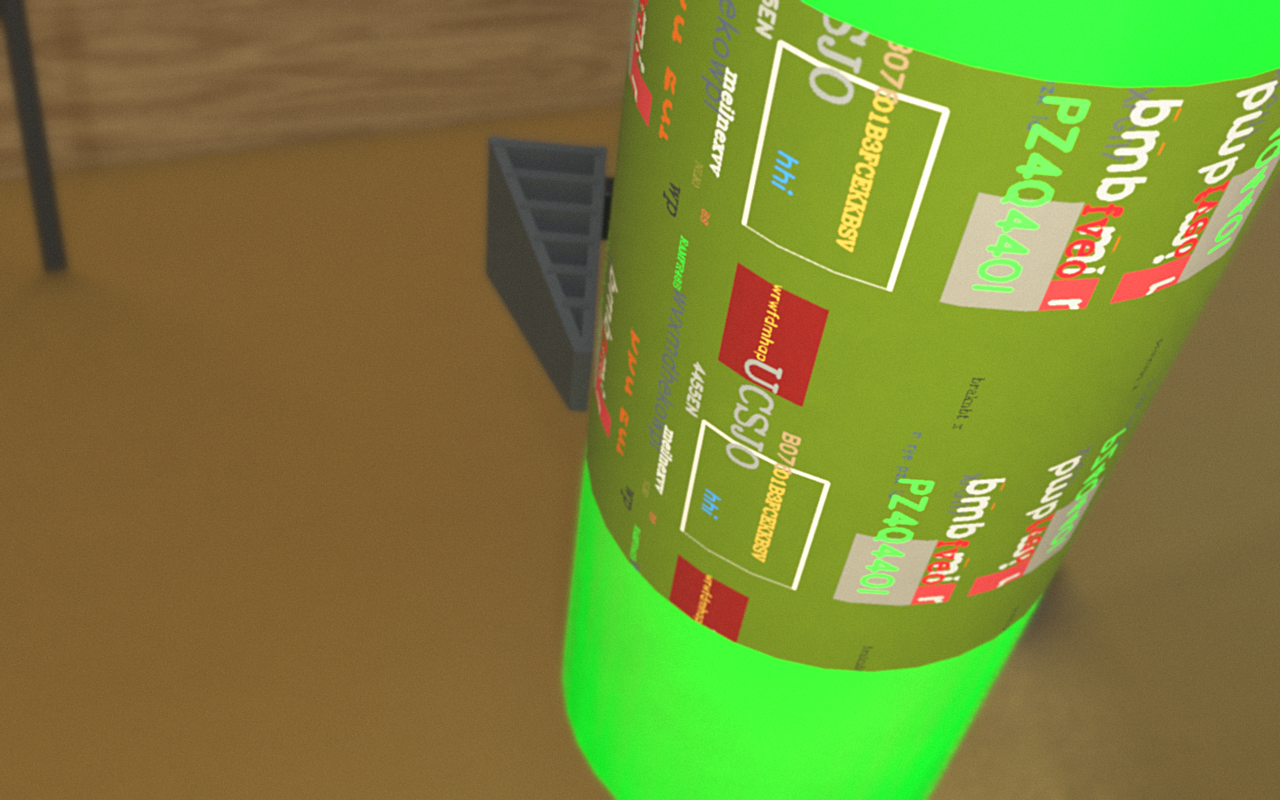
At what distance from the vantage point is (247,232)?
192.4cm

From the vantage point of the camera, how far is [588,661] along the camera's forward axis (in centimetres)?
27.7

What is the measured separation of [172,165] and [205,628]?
255.2cm

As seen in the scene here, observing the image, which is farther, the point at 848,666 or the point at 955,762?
the point at 955,762

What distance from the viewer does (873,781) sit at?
0.865 ft

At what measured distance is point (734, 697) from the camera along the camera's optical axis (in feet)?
0.797

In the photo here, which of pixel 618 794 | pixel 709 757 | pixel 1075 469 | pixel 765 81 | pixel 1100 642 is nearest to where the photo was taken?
pixel 765 81

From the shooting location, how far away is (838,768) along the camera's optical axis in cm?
25.6

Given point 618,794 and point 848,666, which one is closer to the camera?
point 848,666

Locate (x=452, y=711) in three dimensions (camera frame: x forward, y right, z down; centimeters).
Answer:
(55.5, -7.3, 12.1)

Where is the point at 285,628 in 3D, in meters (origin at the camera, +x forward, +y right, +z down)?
(0.642, -0.160, 0.103)

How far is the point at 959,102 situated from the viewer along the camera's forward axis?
0.483 ft

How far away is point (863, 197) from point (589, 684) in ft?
0.488

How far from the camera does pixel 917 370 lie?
177mm

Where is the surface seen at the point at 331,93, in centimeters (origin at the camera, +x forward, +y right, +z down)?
(342.1, -74.0, -73.5)

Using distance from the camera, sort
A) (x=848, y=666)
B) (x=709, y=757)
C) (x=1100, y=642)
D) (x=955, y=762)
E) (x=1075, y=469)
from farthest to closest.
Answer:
(x=1100, y=642) > (x=955, y=762) > (x=709, y=757) > (x=848, y=666) > (x=1075, y=469)

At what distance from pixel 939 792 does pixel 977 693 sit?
0.239 m

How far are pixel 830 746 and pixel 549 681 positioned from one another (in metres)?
0.338

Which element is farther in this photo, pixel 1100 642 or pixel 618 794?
pixel 1100 642

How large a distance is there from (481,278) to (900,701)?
1.271 meters

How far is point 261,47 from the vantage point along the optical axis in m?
3.274

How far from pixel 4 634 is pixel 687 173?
0.577 meters

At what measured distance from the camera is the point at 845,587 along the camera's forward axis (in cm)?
21.2
